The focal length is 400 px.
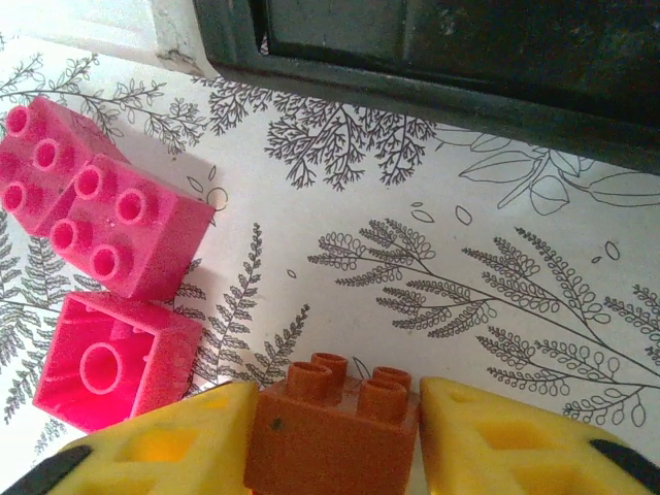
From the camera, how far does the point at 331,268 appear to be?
0.112m

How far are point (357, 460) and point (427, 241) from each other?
0.055 metres

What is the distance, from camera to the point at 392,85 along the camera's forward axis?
78 mm

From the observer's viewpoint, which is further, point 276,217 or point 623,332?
point 276,217

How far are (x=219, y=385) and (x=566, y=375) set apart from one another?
0.290ft

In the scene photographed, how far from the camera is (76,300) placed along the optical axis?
10.4 cm

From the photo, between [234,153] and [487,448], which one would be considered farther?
[234,153]

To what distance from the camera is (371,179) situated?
111mm

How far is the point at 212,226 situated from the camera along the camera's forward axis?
0.403ft

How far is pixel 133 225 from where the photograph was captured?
0.103 meters

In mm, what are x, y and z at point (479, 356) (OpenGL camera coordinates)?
(36, -27, -99)

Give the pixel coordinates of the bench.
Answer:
(495, 259)

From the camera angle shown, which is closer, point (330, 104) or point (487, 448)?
point (487, 448)

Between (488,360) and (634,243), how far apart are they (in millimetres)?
43

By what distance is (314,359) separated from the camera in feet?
0.324

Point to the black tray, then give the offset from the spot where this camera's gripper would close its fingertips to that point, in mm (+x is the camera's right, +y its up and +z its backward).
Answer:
(413, 93), offset (14, 65, 16)

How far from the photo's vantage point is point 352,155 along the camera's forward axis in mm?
113

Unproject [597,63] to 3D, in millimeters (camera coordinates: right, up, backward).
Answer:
(42, 29, -63)

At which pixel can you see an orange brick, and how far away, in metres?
(334, 413), 0.078 metres

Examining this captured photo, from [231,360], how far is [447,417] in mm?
68
